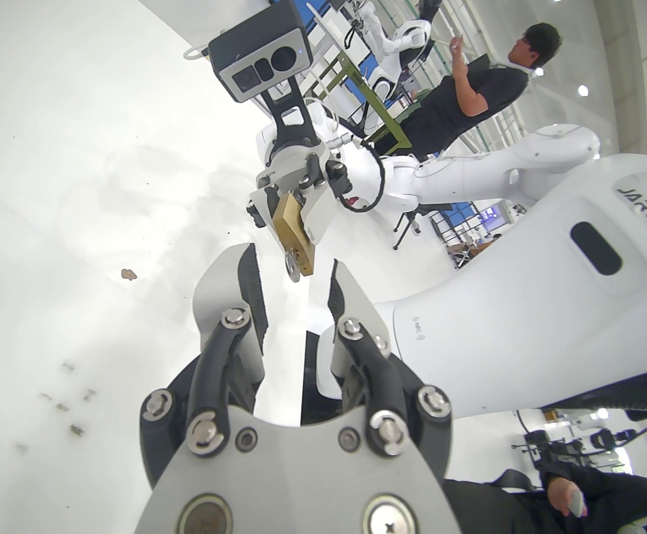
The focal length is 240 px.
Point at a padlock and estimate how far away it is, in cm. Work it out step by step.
Location: (292, 228)
Opposite edges: (281, 197), (306, 275)
Apparent size = √((306 − 281)² + (275 − 197)²) = 82 px
True size ≈ 5.1 cm
Depth = focal length × true size ÷ apparent size = 240 × 5.1 ÷ 82 = 14.9 cm
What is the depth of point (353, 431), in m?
0.059
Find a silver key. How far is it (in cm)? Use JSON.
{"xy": [292, 264], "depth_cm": 14.9}
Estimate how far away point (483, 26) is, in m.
3.879
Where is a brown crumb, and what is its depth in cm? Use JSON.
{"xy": [128, 275], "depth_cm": 23.3}
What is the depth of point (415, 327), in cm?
38.7
